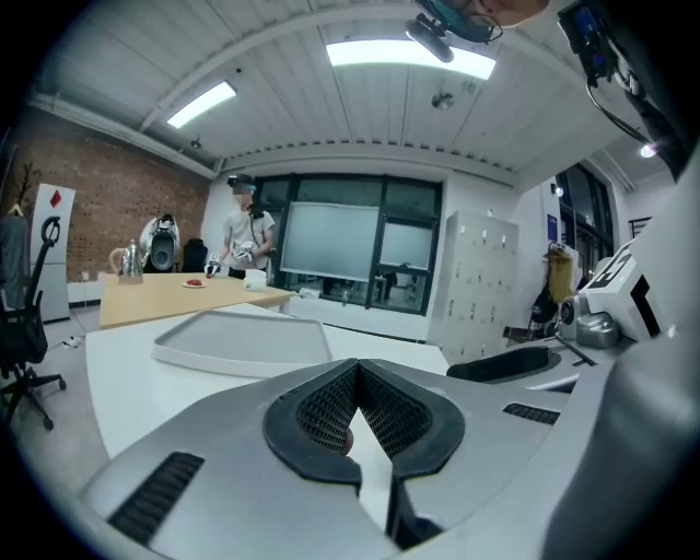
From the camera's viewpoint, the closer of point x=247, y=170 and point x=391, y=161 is point x=391, y=161.
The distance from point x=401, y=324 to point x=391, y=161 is 2.39 m.
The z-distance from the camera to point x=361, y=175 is 2.51 m.
